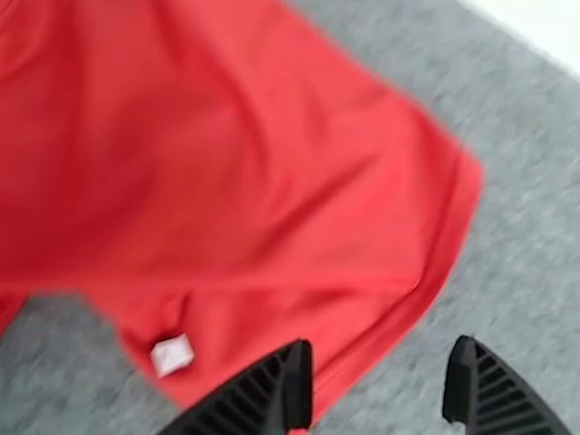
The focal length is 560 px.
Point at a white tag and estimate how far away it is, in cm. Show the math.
Pixel: (169, 354)
Edges: (167, 340), (177, 369)
Span in the image = sqrt((177 - 167)^2 + (369 - 340)^2) = 31 px
Real span: about 1.5 cm
Distance from the camera = focal length * real span / span in the image = 560 * 1.5 / 31 = 27.1 cm
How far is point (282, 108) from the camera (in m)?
0.329
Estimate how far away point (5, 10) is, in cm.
30.5
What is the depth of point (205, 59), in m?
0.326
